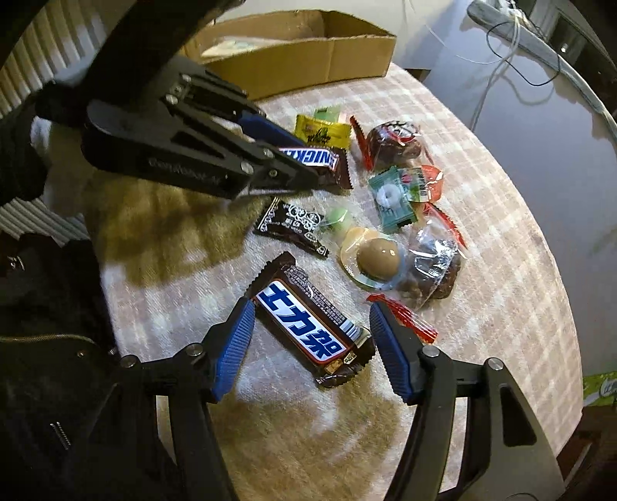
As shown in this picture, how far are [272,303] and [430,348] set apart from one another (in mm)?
90

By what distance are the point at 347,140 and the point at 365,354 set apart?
0.16 metres

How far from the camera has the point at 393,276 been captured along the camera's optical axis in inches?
5.82

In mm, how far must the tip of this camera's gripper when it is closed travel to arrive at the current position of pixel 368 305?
45

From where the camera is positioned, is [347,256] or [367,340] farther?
[347,256]

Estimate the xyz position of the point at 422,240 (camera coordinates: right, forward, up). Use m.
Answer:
(0.074, 0.142, 0.005)

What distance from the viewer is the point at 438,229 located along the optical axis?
0.15 metres

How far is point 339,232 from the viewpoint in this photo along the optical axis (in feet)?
0.54

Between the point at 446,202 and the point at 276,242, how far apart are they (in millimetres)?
146

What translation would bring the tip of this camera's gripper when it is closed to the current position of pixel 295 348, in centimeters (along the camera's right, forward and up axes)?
(-0.9, 1.0, -2.6)

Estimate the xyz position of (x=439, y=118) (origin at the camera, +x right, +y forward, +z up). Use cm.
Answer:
(15.4, 21.9, 15.3)

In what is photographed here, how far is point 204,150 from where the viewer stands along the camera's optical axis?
0.09 m

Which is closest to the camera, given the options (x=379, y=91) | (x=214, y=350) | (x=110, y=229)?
(x=214, y=350)

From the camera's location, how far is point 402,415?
0.404 ft

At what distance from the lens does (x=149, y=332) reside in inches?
5.37

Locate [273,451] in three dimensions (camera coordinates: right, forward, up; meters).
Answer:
(-0.022, 0.112, -0.132)

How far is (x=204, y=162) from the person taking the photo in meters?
0.09

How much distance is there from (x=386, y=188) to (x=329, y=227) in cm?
5.5

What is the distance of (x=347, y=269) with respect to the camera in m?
0.16

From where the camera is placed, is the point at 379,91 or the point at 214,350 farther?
the point at 379,91

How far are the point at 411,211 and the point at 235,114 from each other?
0.14 meters

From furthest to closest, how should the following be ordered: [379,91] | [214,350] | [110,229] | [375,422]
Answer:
[379,91] → [110,229] → [375,422] → [214,350]

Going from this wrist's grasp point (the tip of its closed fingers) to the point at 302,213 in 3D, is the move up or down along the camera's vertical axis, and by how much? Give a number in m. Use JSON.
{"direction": "up", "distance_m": 0.060}

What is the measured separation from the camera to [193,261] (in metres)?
0.16

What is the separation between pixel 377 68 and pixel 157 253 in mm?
317

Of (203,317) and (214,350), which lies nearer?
(214,350)

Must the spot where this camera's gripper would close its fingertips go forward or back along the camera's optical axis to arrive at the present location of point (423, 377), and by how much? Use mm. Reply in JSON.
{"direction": "back", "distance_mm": 64}
